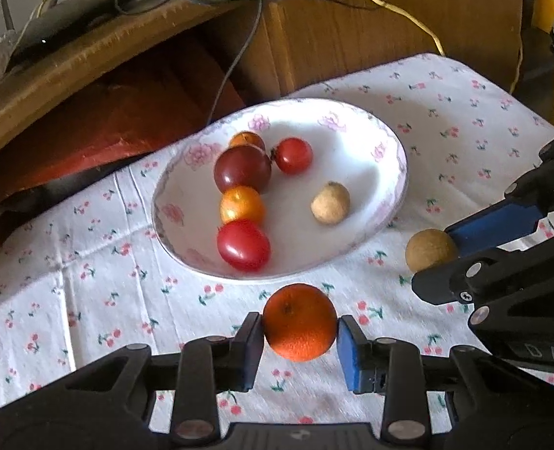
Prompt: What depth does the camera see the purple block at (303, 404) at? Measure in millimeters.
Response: No purple block in view, so I can't say.

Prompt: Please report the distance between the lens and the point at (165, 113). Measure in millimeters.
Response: 359mm

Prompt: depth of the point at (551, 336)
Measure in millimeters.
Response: 60mm

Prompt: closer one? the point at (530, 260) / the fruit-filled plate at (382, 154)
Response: the point at (530, 260)

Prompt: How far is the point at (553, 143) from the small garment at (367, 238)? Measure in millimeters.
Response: There isn't a small garment in this view.

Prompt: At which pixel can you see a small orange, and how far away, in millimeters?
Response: (299, 322), 142mm

